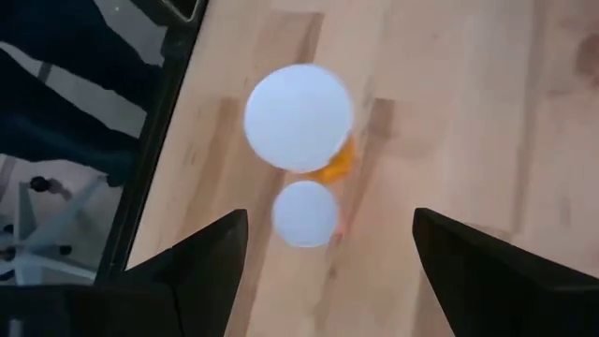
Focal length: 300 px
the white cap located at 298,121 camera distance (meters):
0.115
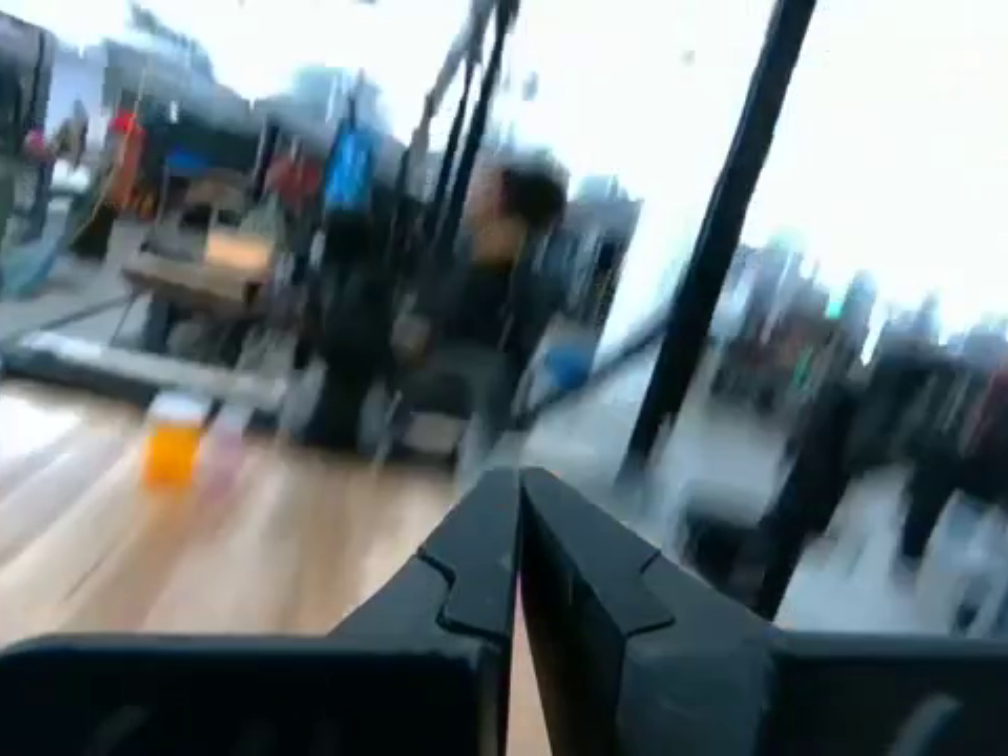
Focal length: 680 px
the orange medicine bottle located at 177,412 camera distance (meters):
0.586
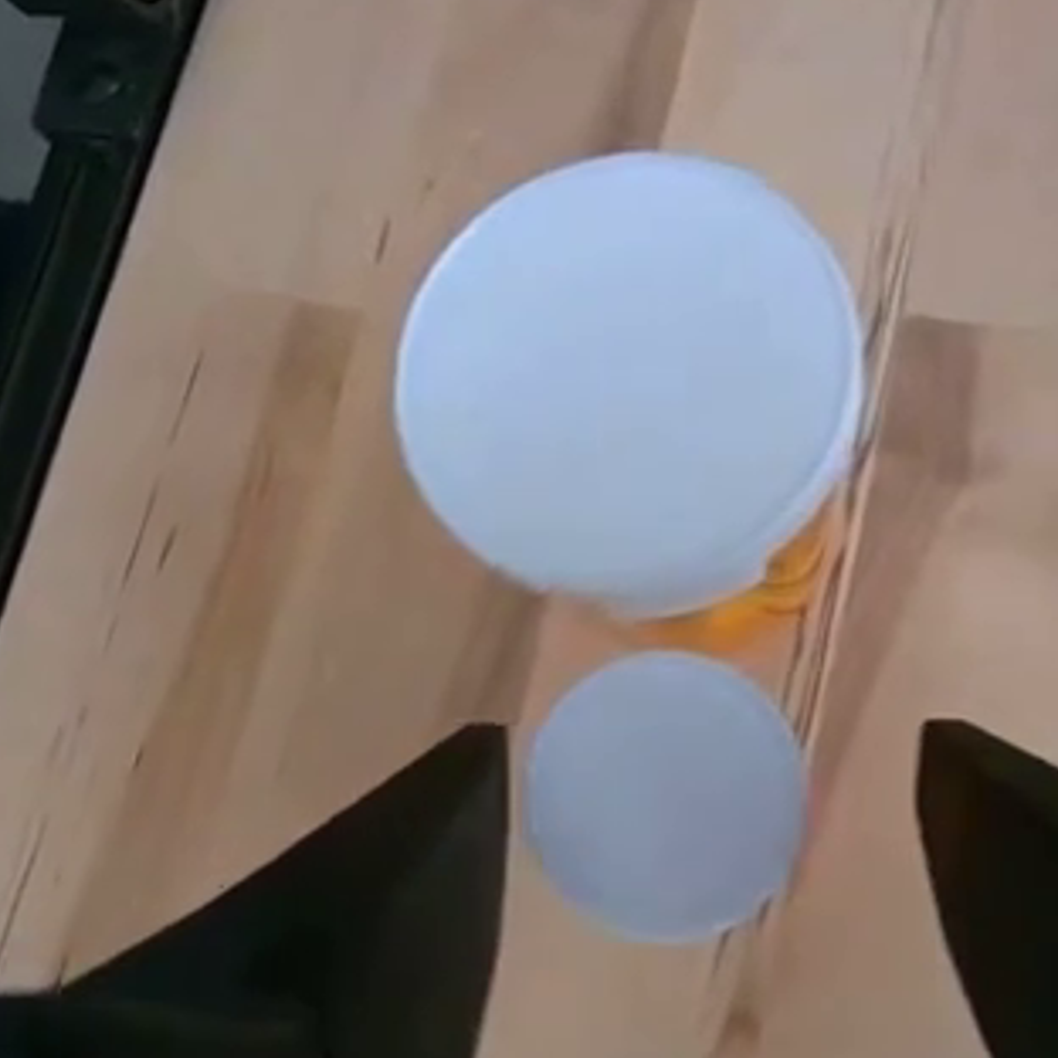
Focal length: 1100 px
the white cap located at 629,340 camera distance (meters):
0.097
